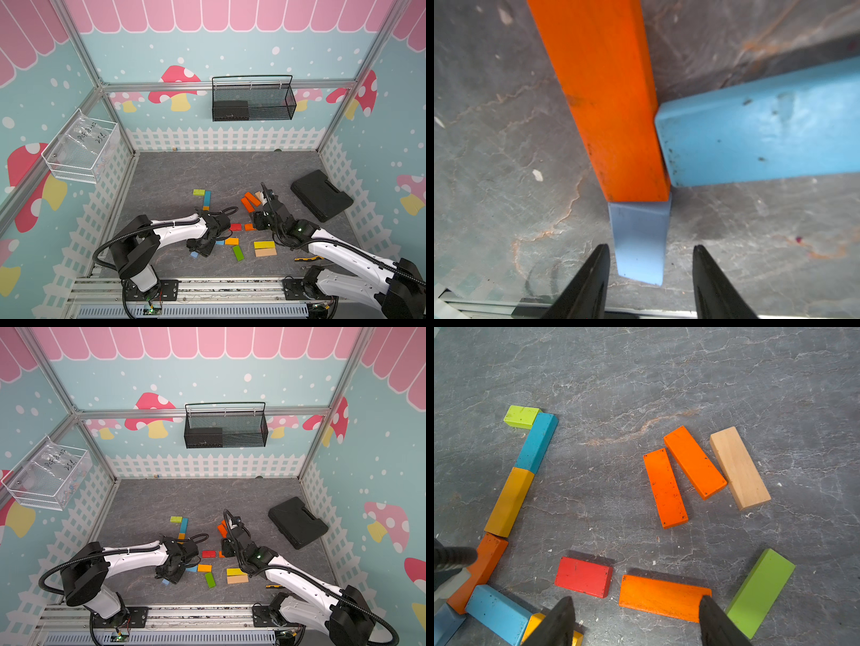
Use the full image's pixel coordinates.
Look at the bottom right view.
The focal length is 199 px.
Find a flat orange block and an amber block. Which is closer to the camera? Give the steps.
Flat orange block: at (662, 602), depth ≈ 19.7 cm
Amber block: at (509, 502), depth ≈ 27.5 cm
Compare the depths: 19.7 < 27.5
Closer to the camera: flat orange block
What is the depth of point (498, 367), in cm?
40.5
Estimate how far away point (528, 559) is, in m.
0.26
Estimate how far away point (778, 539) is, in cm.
20.4
